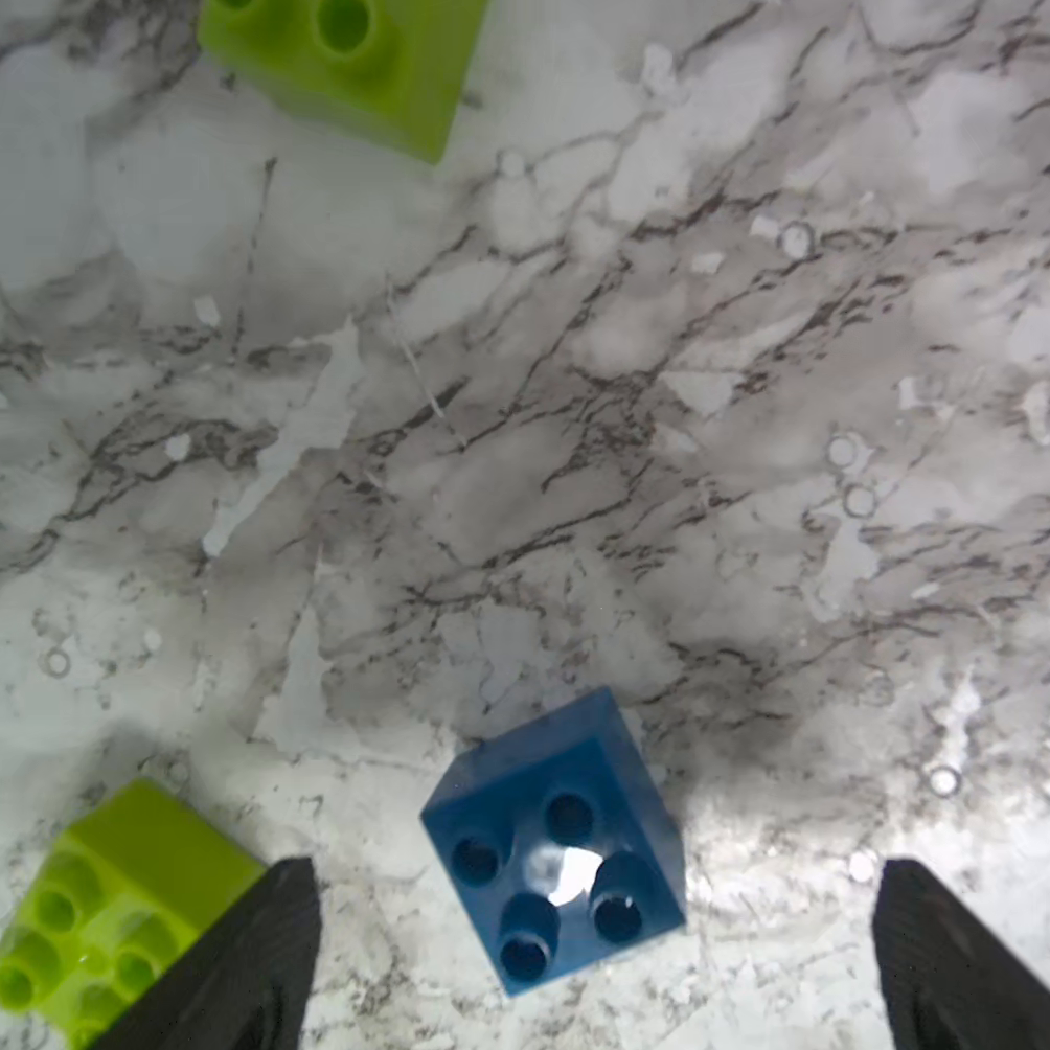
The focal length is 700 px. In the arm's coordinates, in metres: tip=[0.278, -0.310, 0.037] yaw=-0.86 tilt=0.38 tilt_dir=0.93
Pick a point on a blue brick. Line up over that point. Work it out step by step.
Blue brick: at (551, 840)
Going straight down, the gripper lands at: (586, 871)
Gap right in the picture ≈ -0.005 m
Gap up in the picture ≈ 0.004 m
Picture right, in the arm's axes = (cos(yaw), sin(yaw)) = (cos(-0.86), sin(-0.86)) = (0.652, -0.758)
Picture up, in the arm's axes = (-sin(yaw), cos(yaw)) = (0.758, 0.652)
Move = gap right · picture right + gap up · picture up = -0.005 · (0.652, -0.758) + 0.004 · (0.758, 0.652) = (0.000, 0.006) m
Target = tip + move = (0.278, -0.310) + (0.000, 0.006) = (0.278, -0.304) m
Distance to move = √(0.000² + 0.006²) = 0.006 m
Lined up already (within 0.02 m)? 0.006 < 0.02, so yes
